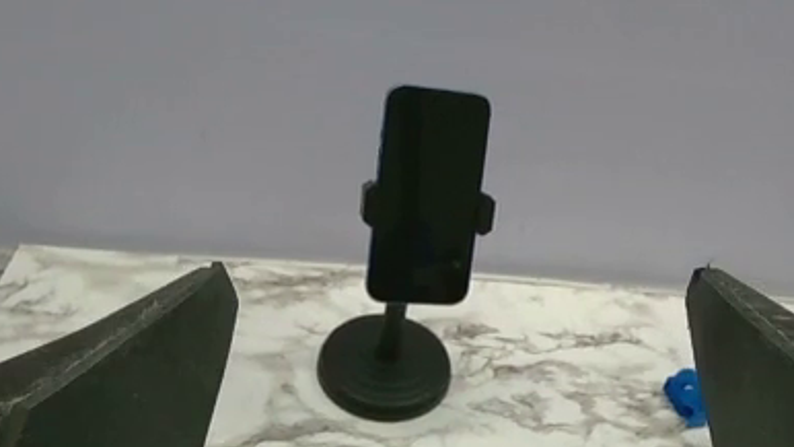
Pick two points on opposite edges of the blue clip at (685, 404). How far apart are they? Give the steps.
Real size ≈ 4.7 cm
Edge pixels: (677, 373), (692, 427)
Size in pixels = √((692 − 677)² + (427 − 373)²) = 56 px
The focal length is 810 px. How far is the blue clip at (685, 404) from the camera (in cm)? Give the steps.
Distance = focal length × real size ÷ size in pixels = 810 × 4.7 ÷ 56 = 68.0 cm
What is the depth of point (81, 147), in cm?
69.4
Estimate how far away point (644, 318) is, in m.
0.820
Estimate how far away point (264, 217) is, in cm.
76.0
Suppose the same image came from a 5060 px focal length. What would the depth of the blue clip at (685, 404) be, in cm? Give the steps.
Distance = focal length × real size ÷ size in pixels = 5060 × 4.7 ÷ 56 = 424.7 cm
